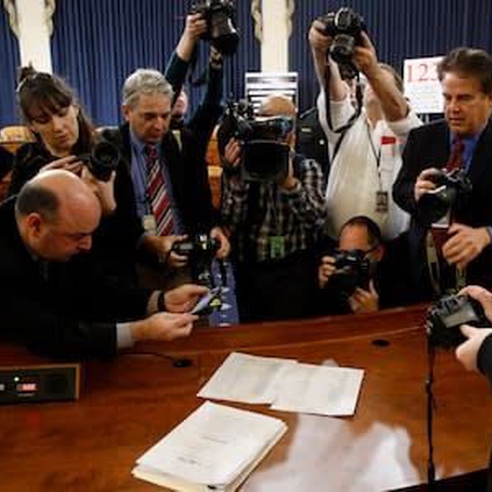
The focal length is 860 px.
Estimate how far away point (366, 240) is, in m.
3.13
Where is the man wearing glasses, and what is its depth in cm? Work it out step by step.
Location: (363, 271)
Endpoints: (355, 312), (371, 218)
Apparent size = √((371 − 355)² + (312 − 218)²) = 95 px
True size ≈ 34.2 cm
Depth = focal length × true size ÷ apparent size = 860 × 34.2 ÷ 95 = 309.6 cm
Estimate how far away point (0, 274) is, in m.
2.44
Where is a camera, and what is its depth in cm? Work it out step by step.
Location: (258, 141)
Endpoints: (228, 104), (284, 177)
Apparent size = √((284 − 228)² + (177 − 104)²) = 92 px
True size ≈ 32.7 cm
Depth = focal length × true size ÷ apparent size = 860 × 32.7 ÷ 92 = 305.7 cm
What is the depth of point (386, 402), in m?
2.29
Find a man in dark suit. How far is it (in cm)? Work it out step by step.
Location: (484, 179)
Endpoints: (458, 287), (471, 51)
Apparent size = √((471 − 458)² + (287 − 51)²) = 236 px
True size ≈ 82.4 cm
Depth = focal length × true size ÷ apparent size = 860 × 82.4 ÷ 236 = 300.3 cm
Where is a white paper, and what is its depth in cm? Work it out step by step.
Location: (246, 379)
Endpoints: (200, 389), (296, 361)
Apparent size = √((296 − 200)² + (389 − 361)²) = 100 px
True size ≈ 27.5 cm
Depth = focal length × true size ÷ apparent size = 860 × 27.5 ÷ 100 = 236.5 cm
